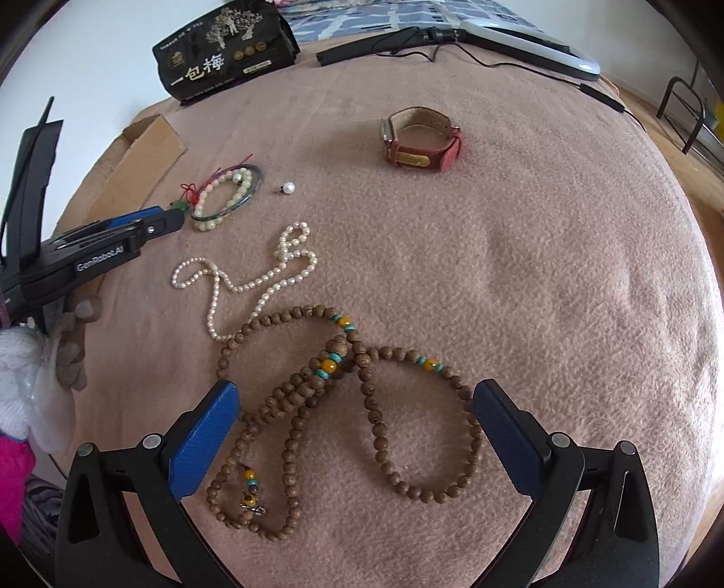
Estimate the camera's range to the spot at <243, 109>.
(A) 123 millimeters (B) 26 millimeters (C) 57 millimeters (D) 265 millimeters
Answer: (D) 265 millimeters
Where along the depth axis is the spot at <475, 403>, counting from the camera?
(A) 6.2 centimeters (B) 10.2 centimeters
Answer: (B) 10.2 centimeters
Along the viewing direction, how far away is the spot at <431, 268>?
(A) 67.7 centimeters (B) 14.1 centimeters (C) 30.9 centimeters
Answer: (B) 14.1 centimeters
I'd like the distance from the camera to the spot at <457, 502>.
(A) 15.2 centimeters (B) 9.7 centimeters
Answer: (B) 9.7 centimeters
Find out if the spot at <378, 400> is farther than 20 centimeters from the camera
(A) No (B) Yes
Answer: (A) No
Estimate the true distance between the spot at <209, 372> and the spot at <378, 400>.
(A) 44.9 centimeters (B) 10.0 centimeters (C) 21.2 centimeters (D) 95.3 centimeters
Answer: (B) 10.0 centimeters
